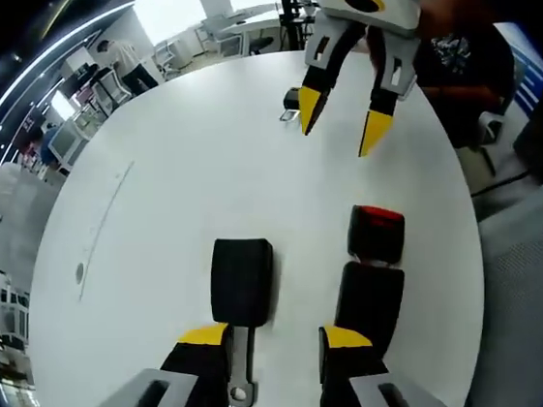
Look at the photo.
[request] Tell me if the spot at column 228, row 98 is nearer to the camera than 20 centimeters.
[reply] no
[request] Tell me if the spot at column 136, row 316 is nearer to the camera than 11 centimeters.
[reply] no
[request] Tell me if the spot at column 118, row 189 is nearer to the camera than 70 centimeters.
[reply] yes
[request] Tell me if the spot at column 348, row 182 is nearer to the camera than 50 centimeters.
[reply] yes
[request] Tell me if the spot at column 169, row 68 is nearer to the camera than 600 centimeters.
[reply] yes
